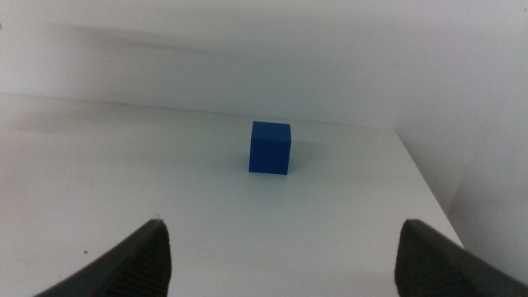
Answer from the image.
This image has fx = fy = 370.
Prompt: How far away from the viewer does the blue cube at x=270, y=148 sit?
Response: about 467 mm

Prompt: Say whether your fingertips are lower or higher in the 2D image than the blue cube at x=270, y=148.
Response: lower

